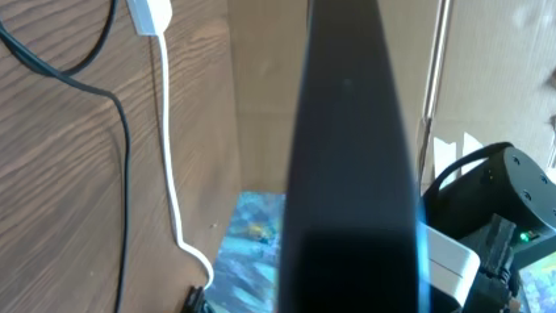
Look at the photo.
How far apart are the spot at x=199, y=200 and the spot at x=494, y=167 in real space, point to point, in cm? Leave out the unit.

56.0

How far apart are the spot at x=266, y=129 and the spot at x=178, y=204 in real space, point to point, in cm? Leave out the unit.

41.1

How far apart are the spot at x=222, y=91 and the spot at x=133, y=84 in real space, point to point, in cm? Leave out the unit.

37.9

